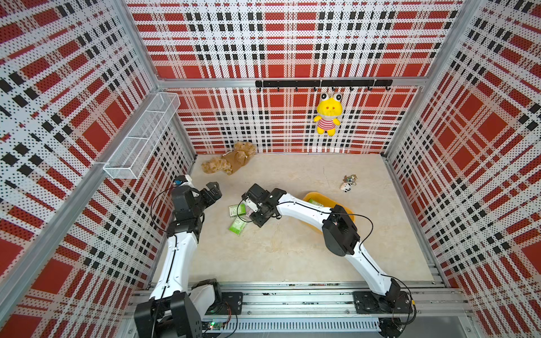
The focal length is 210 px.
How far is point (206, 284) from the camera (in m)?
0.650
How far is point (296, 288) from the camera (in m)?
0.807
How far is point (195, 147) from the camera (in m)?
1.250
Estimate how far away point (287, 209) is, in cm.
66.6
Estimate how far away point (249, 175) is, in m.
1.144
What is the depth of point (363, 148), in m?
1.253
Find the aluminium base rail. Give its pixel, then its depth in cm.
(276, 309), 74.0 cm
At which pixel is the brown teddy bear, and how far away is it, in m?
(242, 152), 1.069 m
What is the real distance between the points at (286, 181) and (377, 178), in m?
0.493
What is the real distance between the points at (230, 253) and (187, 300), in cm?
46.8
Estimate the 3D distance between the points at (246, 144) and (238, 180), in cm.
20.4
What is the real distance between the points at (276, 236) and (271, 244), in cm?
4.2
